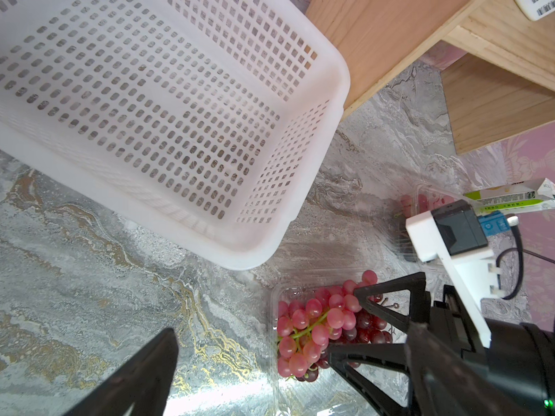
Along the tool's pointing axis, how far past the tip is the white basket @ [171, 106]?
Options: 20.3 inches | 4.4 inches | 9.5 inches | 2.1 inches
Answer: 9.5 inches
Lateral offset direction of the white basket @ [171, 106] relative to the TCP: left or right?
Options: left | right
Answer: left
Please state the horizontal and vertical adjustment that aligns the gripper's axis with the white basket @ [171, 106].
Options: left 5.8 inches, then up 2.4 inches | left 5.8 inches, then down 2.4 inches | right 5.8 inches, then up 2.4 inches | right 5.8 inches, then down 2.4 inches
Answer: left 5.8 inches, then up 2.4 inches
